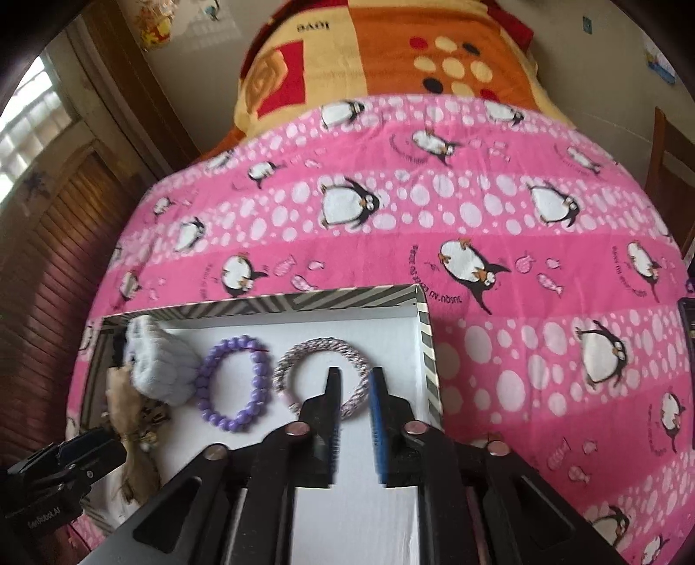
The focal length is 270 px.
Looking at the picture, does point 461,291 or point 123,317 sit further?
point 123,317

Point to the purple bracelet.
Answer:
[237,383]

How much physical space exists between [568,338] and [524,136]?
22.5 cm

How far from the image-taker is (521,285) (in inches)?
6.46

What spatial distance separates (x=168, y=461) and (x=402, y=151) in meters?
0.35

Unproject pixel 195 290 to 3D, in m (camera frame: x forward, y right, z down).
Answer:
(0.232, -0.152, -0.018)

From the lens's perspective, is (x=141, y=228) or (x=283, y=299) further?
(x=141, y=228)

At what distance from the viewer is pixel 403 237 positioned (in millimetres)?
204

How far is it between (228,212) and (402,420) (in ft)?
0.90

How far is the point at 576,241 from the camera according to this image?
16.1 centimetres

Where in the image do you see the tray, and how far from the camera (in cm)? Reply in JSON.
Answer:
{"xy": [428, 343], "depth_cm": 12.8}

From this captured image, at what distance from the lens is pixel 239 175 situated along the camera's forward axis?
0.925ft

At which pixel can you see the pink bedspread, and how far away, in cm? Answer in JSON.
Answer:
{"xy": [521, 244], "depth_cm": 17.5}

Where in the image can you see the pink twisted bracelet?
[312,347]

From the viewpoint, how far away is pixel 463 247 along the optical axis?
187mm

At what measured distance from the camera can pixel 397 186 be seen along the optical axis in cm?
21.8

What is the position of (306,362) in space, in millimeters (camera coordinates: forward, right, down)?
(171, -28, 35)

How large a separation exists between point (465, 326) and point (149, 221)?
1.410ft

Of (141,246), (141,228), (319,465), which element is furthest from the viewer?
(141,228)

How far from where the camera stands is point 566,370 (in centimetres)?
13.1

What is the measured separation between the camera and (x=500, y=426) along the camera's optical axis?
0.13 meters
